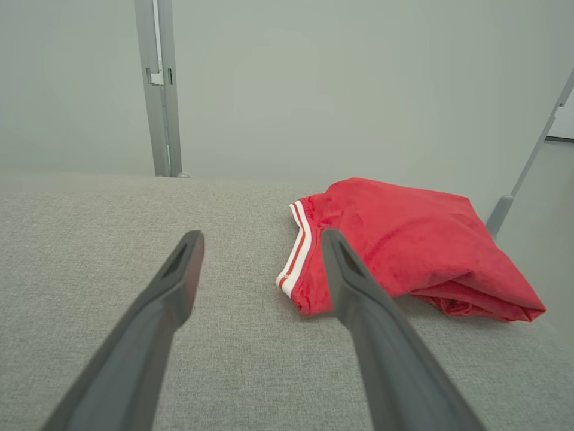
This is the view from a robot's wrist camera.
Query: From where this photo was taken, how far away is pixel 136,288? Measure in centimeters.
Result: It's 24.3 centimeters away.
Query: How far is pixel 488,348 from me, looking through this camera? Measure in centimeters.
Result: Estimated at 26.7 centimeters.
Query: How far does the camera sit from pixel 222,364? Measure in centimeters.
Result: 20.7 centimeters, roughly.
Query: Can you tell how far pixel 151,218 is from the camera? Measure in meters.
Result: 0.335 meters from the camera.
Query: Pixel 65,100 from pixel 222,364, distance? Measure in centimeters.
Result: My estimate is 70.2 centimeters.
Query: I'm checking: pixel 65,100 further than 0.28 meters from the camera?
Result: yes
